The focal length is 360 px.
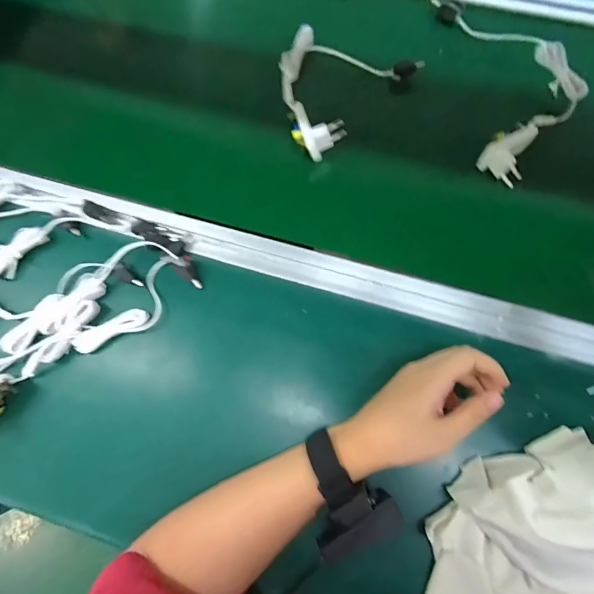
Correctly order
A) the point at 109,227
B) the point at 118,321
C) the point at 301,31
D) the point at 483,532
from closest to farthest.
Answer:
the point at 483,532, the point at 118,321, the point at 109,227, the point at 301,31

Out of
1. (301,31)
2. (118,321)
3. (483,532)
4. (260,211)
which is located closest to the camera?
(483,532)

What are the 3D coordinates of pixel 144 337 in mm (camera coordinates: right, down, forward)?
(-169, 46, 408)

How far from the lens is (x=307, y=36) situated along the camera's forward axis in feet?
1.602

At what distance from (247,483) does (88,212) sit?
0.344 m

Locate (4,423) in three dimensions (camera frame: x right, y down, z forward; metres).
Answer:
(-0.307, 0.134, 0.385)

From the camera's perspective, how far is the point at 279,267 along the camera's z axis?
16.26 inches

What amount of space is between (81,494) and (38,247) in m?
0.285

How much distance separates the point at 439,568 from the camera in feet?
0.990

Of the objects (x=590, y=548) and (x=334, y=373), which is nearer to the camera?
(x=590, y=548)

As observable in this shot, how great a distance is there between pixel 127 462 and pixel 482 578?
0.379 metres

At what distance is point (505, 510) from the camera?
0.281 metres

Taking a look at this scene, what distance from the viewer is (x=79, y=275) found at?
0.407 metres

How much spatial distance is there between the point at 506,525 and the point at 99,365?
0.422 meters

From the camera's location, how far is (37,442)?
1.308 feet

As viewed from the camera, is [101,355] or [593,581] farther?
[101,355]

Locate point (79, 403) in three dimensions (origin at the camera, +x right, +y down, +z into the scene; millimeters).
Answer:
(-243, 121, 409)

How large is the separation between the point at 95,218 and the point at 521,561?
530 mm

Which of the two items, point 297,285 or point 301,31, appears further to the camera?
point 301,31

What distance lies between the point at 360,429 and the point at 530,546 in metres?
0.158

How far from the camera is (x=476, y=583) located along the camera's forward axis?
0.930 feet

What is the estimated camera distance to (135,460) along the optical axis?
42.4 cm

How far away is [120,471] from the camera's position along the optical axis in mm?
420
